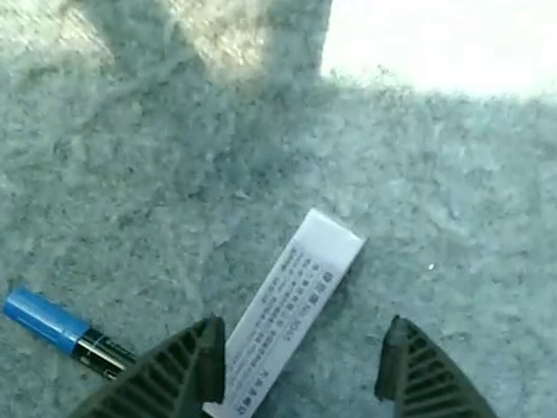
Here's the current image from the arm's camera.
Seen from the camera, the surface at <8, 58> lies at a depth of 0.155m.
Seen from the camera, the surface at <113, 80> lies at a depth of 0.151m.
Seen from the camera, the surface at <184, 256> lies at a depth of 0.151m.
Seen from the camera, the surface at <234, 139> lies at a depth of 0.147m.
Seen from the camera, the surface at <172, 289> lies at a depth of 0.152m.
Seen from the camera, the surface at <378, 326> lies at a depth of 0.145m.
